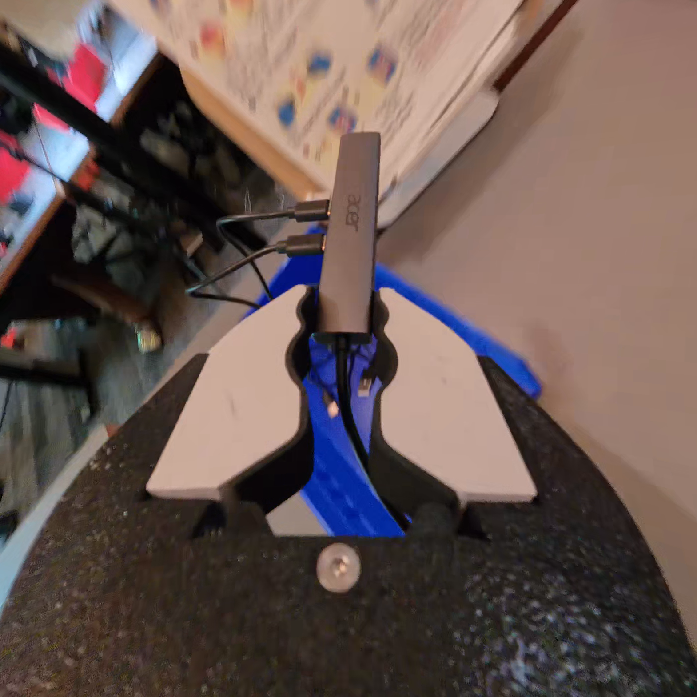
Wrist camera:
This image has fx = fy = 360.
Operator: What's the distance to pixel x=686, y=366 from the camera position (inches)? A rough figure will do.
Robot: 12in
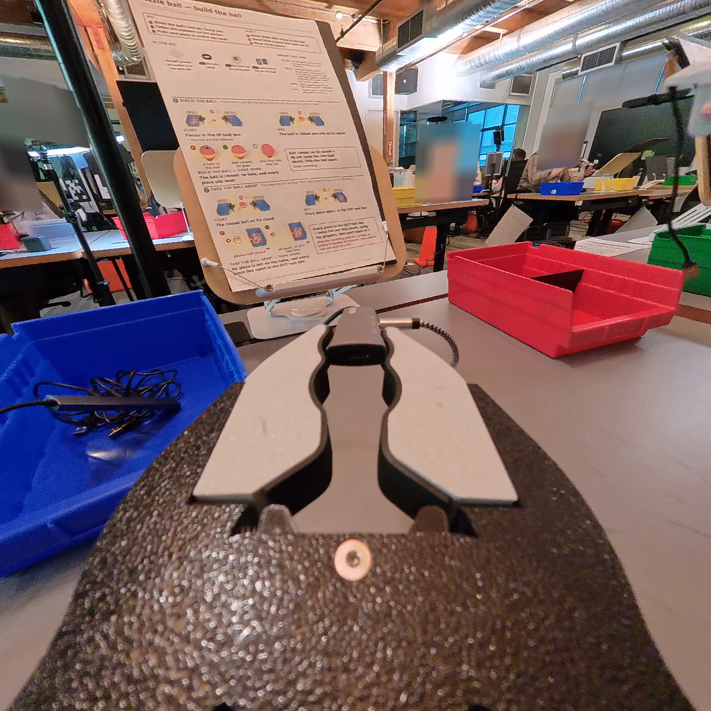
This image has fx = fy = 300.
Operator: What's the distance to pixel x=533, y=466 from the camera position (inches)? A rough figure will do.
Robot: 3in
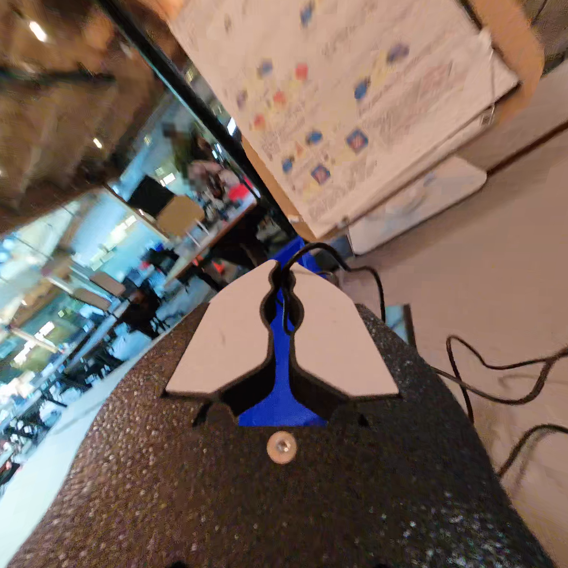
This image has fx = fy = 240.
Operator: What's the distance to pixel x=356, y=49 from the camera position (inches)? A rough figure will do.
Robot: 12in
